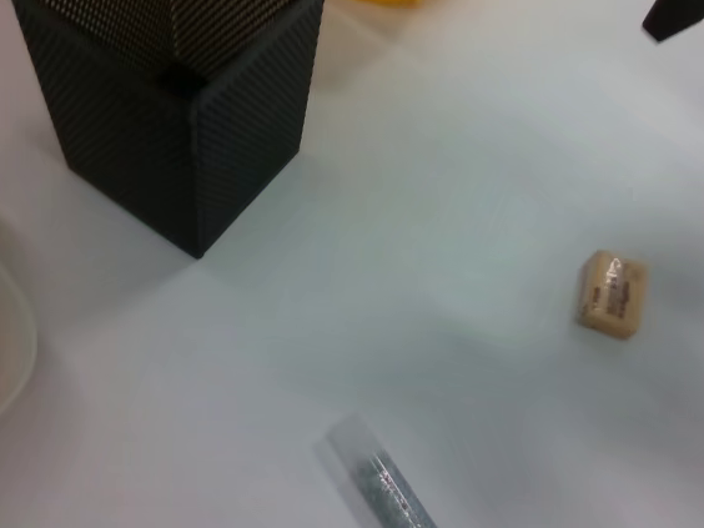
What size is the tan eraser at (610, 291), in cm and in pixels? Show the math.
Actual size ≈ 3.6 cm
Edge pixels: (604, 334), (617, 255)
Size in pixels = sqrt((617 - 604)^2 + (334 - 255)^2) = 80 px
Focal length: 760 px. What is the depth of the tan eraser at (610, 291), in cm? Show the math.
Distance from the camera = focal length * actual size / size in pixels = 760 * 3.6 / 80 = 34.2 cm
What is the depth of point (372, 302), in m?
0.309
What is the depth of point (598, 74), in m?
0.387
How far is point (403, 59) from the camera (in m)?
0.375
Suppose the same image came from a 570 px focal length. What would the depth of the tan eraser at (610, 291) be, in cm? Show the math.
Distance from the camera = focal length * actual size / size in pixels = 570 * 3.6 / 80 = 25.6 cm
